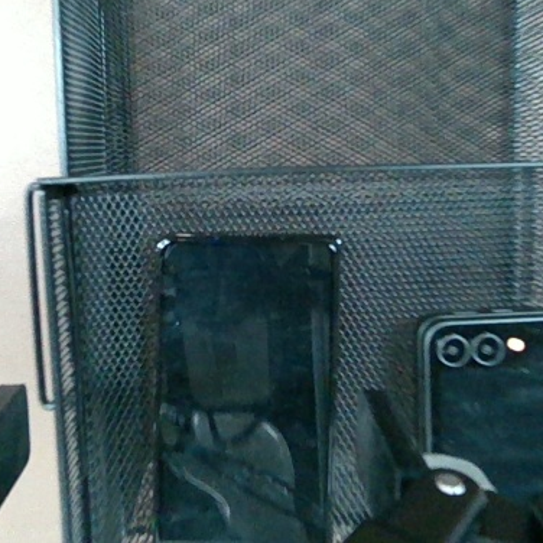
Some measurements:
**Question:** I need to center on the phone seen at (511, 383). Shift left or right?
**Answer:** Right

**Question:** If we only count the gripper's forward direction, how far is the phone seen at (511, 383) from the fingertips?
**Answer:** About 0.047 metres

